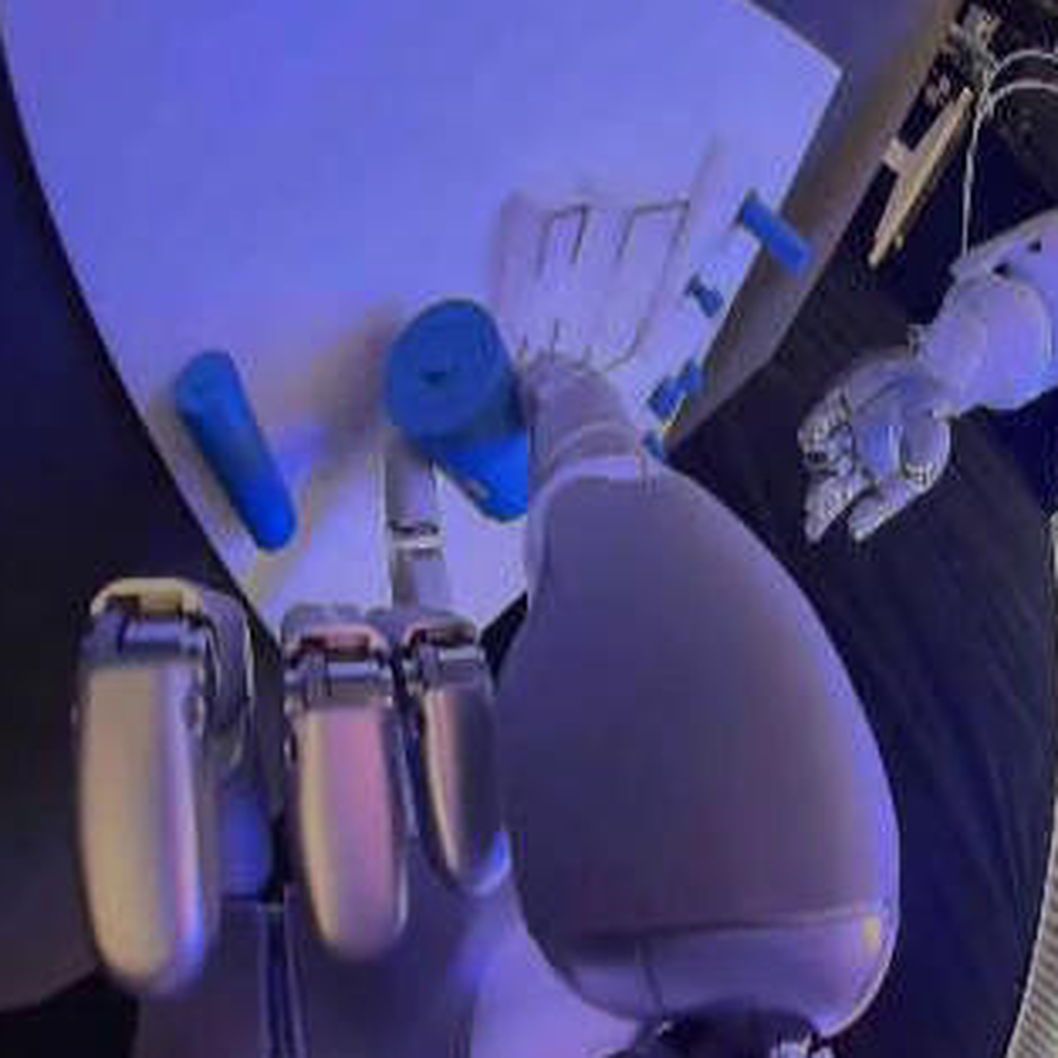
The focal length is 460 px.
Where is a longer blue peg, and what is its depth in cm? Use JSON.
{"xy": [228, 444], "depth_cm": 8.4}
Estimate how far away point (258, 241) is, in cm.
8.0
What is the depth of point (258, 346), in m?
0.095
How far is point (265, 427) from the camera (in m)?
0.110
